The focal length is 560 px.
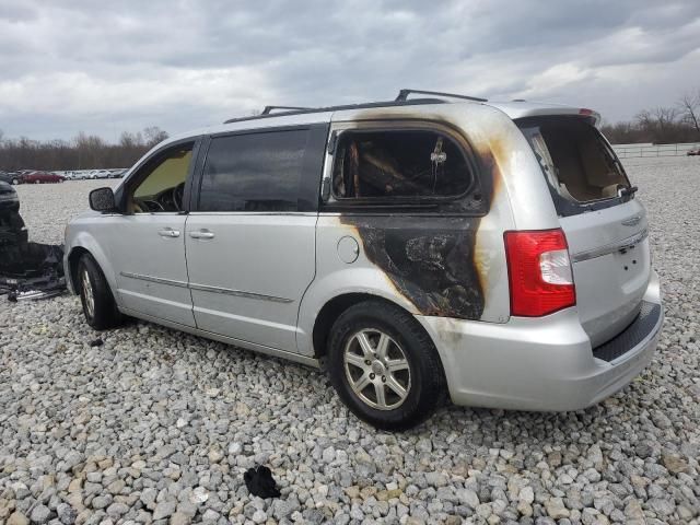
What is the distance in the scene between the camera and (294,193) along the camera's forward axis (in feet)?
11.3

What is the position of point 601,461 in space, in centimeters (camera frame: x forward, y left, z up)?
(291, -131, -103)

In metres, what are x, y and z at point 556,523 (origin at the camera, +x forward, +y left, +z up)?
(2.48, -0.92, -1.16)

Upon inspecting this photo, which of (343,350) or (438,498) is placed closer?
(438,498)

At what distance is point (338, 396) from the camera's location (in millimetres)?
3646

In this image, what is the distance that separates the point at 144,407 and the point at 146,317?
1.23 metres

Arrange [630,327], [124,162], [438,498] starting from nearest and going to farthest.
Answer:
[438,498]
[630,327]
[124,162]

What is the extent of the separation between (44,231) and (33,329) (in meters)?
9.27

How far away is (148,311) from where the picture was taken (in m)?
4.70

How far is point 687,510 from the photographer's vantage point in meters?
2.50

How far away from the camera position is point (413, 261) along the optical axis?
289 cm

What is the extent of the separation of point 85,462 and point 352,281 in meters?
1.78

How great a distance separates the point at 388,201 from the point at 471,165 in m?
0.51

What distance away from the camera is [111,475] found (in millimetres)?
2941

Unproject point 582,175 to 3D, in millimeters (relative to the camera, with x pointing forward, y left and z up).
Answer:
(3420, -1425, 533)

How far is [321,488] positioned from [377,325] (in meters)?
0.88

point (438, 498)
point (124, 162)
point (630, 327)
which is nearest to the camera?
point (438, 498)

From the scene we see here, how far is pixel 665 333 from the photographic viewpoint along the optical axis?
465 centimetres

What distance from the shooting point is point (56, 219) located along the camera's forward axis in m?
16.3

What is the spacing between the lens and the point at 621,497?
2.63m

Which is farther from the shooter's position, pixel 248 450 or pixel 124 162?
pixel 124 162

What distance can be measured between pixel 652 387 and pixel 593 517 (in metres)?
1.53
